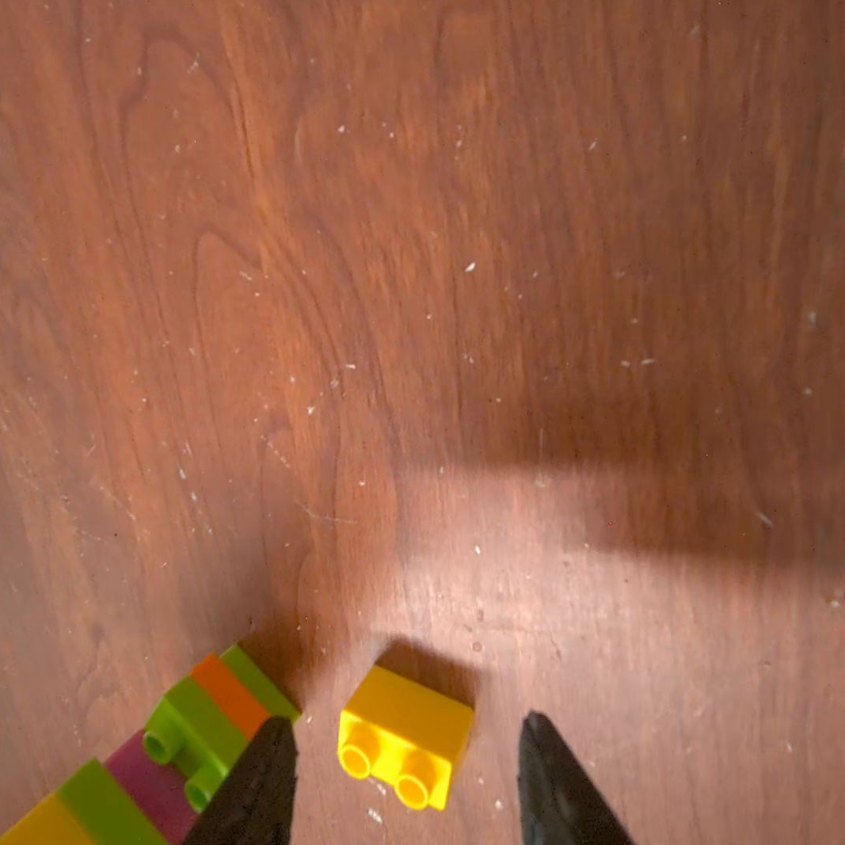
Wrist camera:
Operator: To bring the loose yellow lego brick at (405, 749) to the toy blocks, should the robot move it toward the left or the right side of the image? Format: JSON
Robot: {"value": "left"}
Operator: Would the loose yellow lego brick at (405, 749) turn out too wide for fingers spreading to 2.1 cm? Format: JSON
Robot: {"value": true}
